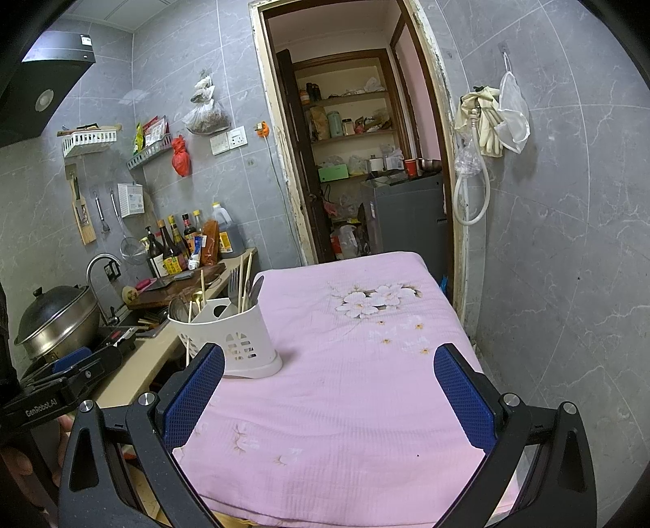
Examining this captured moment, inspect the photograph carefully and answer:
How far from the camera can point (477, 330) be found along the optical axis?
1.179 meters

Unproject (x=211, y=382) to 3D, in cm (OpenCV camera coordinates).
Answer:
(-4.9, 4.6, 9.1)

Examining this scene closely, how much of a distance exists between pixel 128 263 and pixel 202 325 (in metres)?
0.882

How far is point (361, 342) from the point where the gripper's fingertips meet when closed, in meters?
0.310

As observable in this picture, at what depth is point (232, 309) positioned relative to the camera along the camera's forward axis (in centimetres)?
40.3

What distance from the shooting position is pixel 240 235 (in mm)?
1092

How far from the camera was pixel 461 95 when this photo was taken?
732 millimetres

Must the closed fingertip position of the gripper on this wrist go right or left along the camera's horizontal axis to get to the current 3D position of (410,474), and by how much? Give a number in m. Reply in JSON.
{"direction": "right", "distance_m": 0.087}

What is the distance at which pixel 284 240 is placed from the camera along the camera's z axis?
1.097 metres

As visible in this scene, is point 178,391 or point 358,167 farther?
point 358,167

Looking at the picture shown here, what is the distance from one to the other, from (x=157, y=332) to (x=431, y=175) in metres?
1.482

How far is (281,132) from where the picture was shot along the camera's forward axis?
0.903 m

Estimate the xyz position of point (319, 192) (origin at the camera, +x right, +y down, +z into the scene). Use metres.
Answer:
(-0.057, -0.631, 1.871)

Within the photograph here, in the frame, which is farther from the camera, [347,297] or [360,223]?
[360,223]

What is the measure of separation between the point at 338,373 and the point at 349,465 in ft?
0.539

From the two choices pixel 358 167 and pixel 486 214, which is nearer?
pixel 486 214

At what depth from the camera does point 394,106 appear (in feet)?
5.794

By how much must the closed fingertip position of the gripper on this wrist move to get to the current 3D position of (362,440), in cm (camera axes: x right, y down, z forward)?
(4.1, 15.7, 11.4)

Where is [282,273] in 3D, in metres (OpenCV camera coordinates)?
(-0.131, -0.002, 0.745)

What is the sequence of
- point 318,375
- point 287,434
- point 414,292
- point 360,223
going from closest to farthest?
point 287,434
point 318,375
point 414,292
point 360,223

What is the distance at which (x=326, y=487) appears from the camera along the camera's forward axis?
0.181 metres

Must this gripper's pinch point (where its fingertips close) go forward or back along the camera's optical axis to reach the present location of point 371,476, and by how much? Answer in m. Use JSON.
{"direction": "forward", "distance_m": 0.066}

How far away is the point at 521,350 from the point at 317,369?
867 mm

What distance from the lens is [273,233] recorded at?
108.7 centimetres

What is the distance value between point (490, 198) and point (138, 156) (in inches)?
62.83

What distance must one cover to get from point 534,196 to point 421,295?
0.536 m

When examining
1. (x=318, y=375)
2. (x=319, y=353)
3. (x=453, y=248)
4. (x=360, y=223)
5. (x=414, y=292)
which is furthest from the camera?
(x=360, y=223)
